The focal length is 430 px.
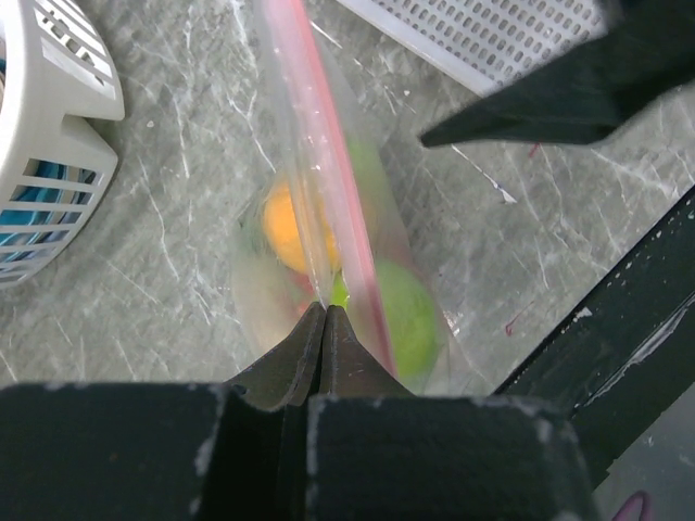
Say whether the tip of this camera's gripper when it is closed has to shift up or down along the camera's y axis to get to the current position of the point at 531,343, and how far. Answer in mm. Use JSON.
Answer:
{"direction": "down", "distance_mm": 59}

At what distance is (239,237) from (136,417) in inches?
15.58

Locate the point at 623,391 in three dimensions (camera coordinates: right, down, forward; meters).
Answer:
(0.261, 0.120, 0.394)

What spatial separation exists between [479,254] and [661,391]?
0.21 meters

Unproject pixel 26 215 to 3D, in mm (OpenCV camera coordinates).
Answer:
(-257, -39, 338)

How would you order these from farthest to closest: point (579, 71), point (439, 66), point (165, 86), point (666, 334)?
point (165, 86)
point (666, 334)
point (439, 66)
point (579, 71)

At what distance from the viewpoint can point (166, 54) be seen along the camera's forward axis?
1.381 feet

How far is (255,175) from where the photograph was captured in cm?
41.9

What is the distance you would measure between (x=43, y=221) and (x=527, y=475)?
1.426ft

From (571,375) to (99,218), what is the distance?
19.48 inches

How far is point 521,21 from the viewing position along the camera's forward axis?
39.0 cm

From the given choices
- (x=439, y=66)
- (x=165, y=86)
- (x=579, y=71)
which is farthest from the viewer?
(x=165, y=86)

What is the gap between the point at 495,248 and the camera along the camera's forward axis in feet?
1.32

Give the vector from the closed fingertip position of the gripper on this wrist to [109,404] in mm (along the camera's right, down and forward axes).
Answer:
(-12, -7, -117)

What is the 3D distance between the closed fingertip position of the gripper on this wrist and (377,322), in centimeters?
1.8

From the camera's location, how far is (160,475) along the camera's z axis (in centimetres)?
2.9

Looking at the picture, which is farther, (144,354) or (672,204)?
(144,354)

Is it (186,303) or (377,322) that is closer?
(377,322)

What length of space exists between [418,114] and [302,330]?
1.113ft

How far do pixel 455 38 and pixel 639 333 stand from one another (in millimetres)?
327

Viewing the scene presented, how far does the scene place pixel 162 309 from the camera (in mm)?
434

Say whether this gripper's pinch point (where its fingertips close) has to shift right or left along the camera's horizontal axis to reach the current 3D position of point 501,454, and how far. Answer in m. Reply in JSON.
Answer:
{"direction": "right", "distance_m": 0.017}

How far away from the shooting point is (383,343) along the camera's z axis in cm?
15.3

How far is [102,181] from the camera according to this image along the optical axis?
1.333ft

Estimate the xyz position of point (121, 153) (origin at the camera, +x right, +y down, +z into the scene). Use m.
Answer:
(-0.229, -0.112, 0.430)

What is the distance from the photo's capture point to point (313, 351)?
0.330ft

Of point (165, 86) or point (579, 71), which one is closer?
point (579, 71)
